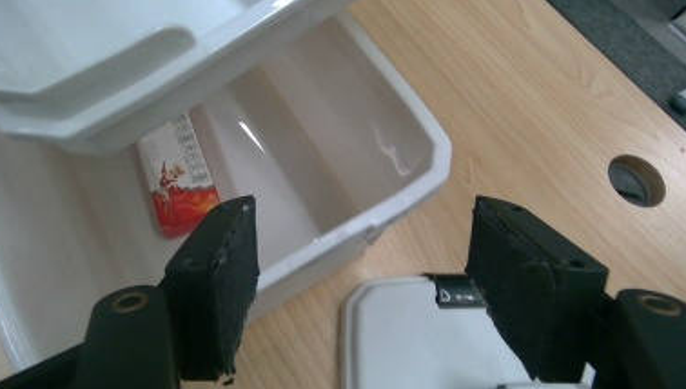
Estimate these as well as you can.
Report the point-to-point distance between point (x=309, y=368) and the lid located at (x=418, y=357). Answer in millimetres.
Answer:
68
I'd like the distance from the camera to the lid located at (x=418, y=357). Answer in millimetres.
Answer:
231
Would you say point (x=303, y=149) is behind point (x=570, y=71), depth-wise, from the camera's view? Write 1 for yes and 0 for no.
Answer:
0
camera-to-point (x=594, y=0) minus camera-to-point (x=160, y=224)? Answer in millimetres.
Answer:
1213
Now find how far point (x=594, y=0) is from point (x=303, y=149). Answer in millimetres.
Answer:
1625
Let me check the distance from point (x=414, y=364) to point (x=570, y=71). Answer in millimetres.
Answer:
321
Estimate the camera's range to point (x=414, y=364). Answer in millimetres.
Answer:
229
